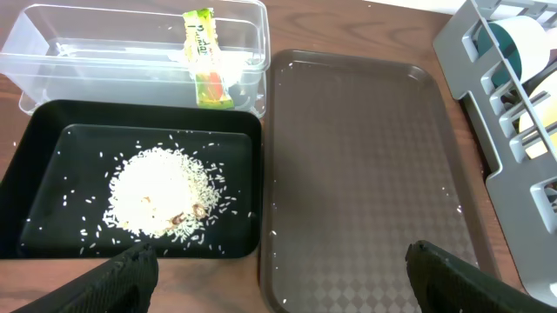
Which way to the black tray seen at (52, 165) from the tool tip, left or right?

Looks like left.

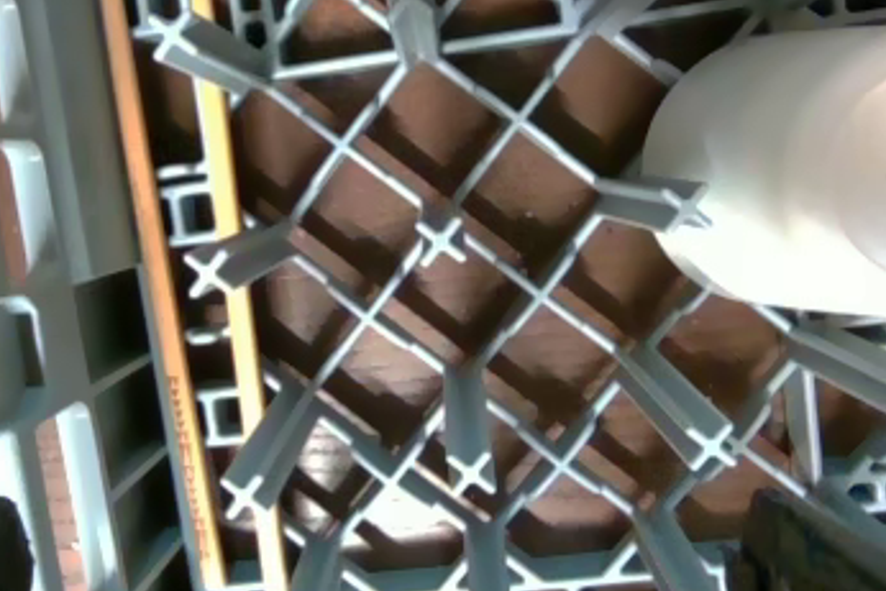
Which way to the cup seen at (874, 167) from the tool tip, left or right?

Looks like right.

